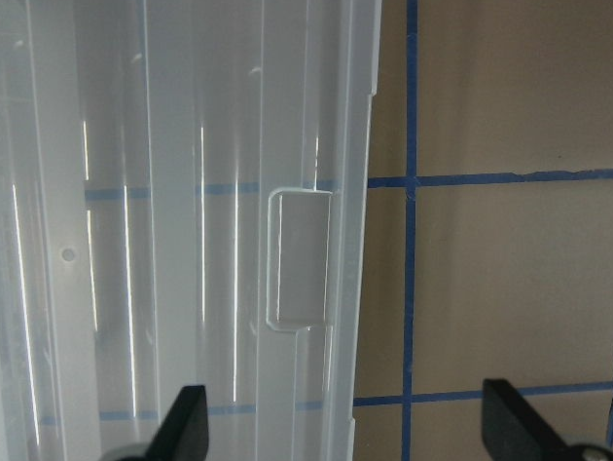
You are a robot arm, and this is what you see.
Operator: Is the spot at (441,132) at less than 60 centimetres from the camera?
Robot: yes
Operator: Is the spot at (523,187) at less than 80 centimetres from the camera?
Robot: yes
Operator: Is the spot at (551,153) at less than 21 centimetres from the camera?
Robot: no
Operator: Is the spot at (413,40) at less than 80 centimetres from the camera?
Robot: yes
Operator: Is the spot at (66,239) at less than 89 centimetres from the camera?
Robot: yes
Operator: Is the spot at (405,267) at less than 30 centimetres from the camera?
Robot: no
